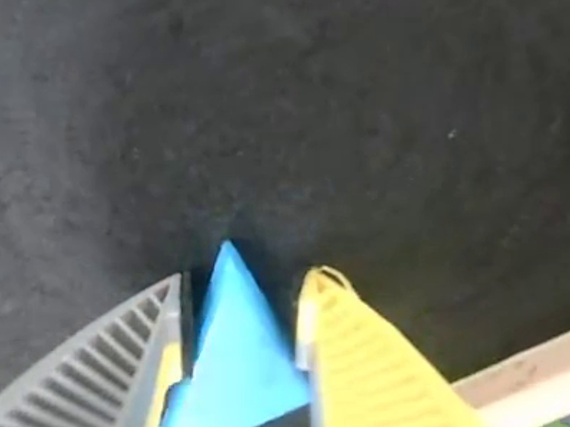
Q1. How far is the point at (121, 183) from me, looking through this camera? Answer in a sentence.
A1. That's 0.096 m.

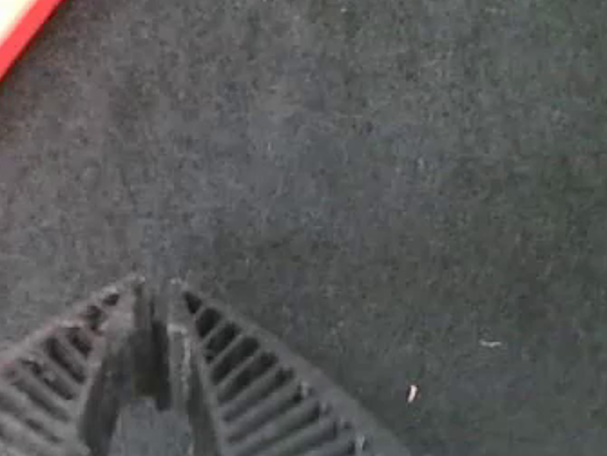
Q2. How far is the point at (205, 379) from me, looking through this camera? Answer in a sentence.
A2. That's 0.105 m.

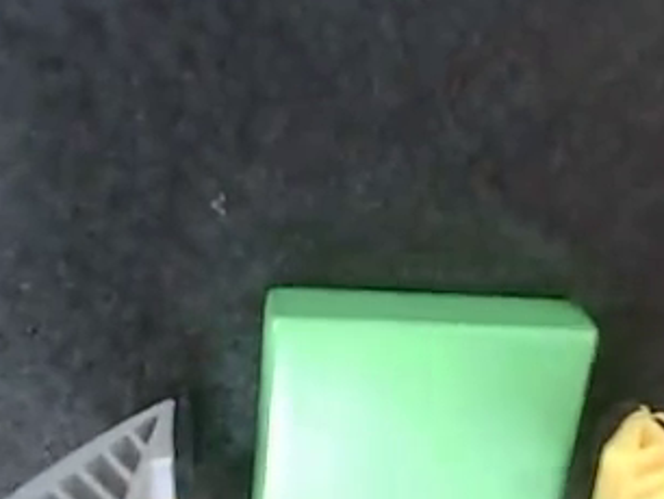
Q3. How far is the point at (348, 92) from me, looking through this camera? Answer in a sentence.
A3. That's 0.103 m.

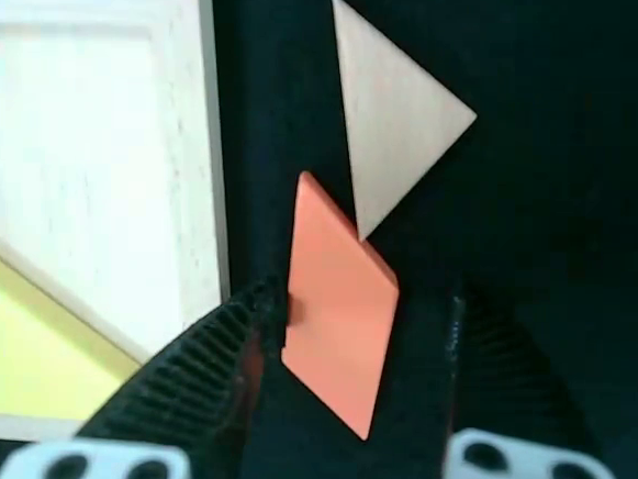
Q4. How far is the point at (365, 453) from me, looking through this camera? Answer in a sentence.
A4. That's 0.145 m.

